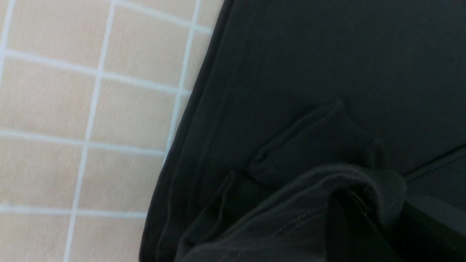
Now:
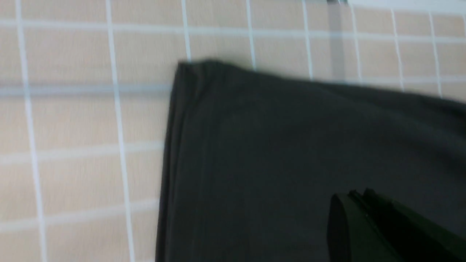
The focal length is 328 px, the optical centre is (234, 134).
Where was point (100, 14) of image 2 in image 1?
out of view
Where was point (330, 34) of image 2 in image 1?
out of view
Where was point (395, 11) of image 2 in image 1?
out of view
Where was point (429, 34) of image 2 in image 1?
out of view
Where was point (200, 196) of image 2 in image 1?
[253, 15]
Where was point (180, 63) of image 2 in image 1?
out of view
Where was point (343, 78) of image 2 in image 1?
out of view
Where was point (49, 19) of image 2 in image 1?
out of view
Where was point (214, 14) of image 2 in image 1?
out of view
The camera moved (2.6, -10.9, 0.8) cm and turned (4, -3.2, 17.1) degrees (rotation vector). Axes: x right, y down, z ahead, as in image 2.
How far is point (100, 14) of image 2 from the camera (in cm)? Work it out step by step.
Match in image 1: out of view, so can't triangulate
Depth ~ 19.8 cm
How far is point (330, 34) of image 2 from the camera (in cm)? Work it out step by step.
Match in image 1: out of view, so can't triangulate
Depth ~ 26.2 cm
